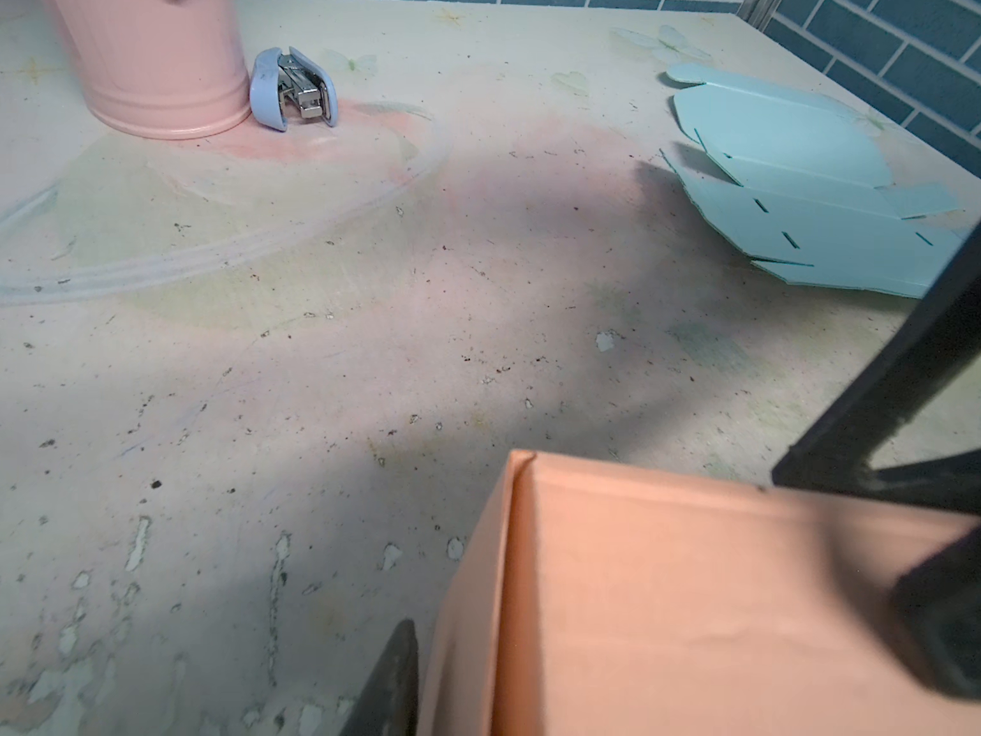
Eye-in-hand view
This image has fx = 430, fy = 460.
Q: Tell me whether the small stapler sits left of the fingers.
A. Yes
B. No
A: A
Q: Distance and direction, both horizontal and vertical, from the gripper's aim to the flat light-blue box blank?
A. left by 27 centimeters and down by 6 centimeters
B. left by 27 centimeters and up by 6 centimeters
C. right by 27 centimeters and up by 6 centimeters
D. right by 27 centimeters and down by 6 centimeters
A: C
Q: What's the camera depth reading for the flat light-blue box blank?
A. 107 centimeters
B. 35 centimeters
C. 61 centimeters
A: B
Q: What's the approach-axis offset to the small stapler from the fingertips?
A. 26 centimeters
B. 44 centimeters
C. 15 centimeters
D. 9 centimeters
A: A
